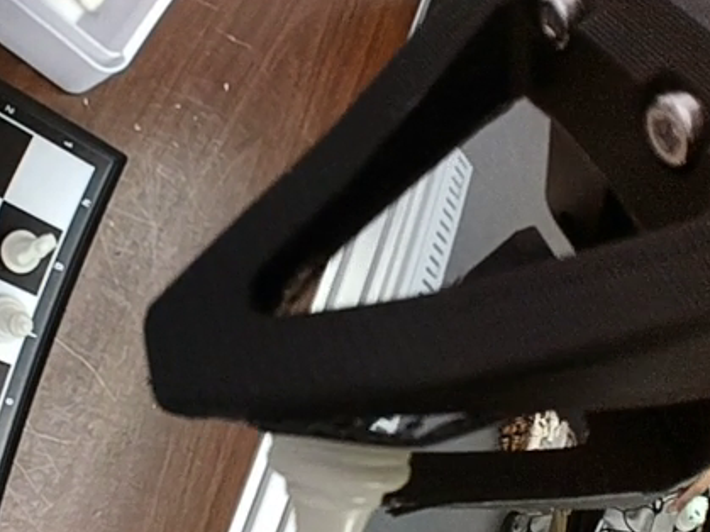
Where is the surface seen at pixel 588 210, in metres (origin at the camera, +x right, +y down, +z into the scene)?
(0.045, -0.011, 0.103)

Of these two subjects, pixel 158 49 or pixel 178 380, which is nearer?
pixel 178 380

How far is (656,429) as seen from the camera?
10.0cm

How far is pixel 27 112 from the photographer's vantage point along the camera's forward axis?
21.3 cm

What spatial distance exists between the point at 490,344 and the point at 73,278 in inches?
8.99

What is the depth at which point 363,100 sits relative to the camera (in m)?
0.07

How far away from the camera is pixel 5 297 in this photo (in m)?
0.20

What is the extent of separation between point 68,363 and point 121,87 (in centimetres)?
14.0

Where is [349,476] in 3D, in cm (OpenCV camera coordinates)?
(0.0, 2.6, 6.6)

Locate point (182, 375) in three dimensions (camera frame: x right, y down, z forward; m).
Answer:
(-0.019, 0.012, 0.060)

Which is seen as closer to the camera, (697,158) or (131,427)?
(697,158)

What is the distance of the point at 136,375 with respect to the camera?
272mm

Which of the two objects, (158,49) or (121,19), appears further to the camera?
(158,49)

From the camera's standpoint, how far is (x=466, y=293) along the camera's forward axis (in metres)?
0.05

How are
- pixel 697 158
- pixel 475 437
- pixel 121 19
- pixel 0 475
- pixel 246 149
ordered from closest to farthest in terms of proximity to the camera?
pixel 697 158
pixel 0 475
pixel 121 19
pixel 246 149
pixel 475 437

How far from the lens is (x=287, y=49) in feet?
1.14

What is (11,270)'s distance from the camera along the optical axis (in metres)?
0.21

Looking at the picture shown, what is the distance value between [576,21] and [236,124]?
0.28 metres

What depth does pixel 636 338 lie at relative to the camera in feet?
0.14

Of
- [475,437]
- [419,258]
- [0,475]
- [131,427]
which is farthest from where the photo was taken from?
[475,437]

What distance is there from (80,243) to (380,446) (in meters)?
0.21

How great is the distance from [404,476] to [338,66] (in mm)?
356

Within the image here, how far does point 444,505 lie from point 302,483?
0.144 feet
